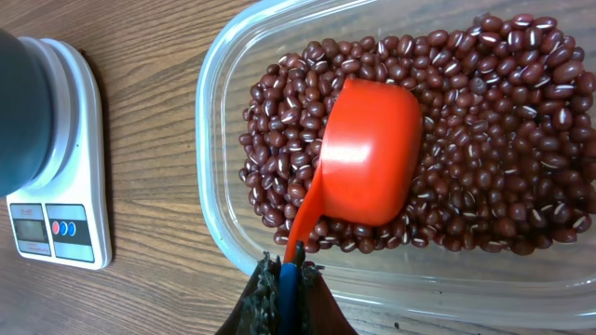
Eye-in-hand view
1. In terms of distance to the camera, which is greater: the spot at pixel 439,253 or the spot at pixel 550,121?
spot at pixel 439,253
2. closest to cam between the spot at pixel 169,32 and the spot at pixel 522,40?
spot at pixel 522,40
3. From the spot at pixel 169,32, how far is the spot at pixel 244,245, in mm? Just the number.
203
